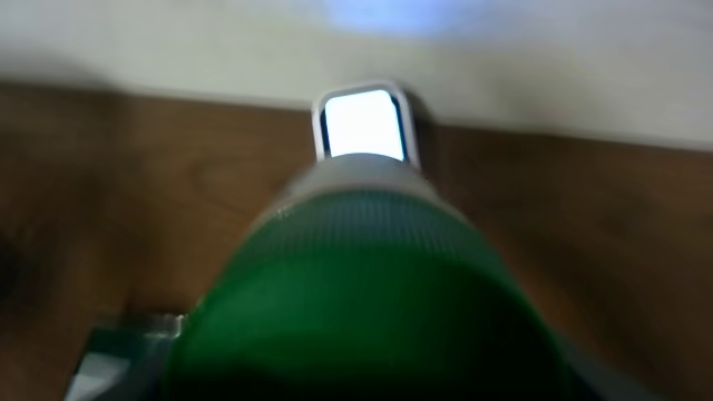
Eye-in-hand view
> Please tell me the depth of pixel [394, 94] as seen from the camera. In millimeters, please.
approx. 319 mm
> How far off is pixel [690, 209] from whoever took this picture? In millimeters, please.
approx. 333 mm
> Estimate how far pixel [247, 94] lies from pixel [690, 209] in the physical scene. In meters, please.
approx. 0.477 m
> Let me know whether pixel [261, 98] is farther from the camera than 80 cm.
no
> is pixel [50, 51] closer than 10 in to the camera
no
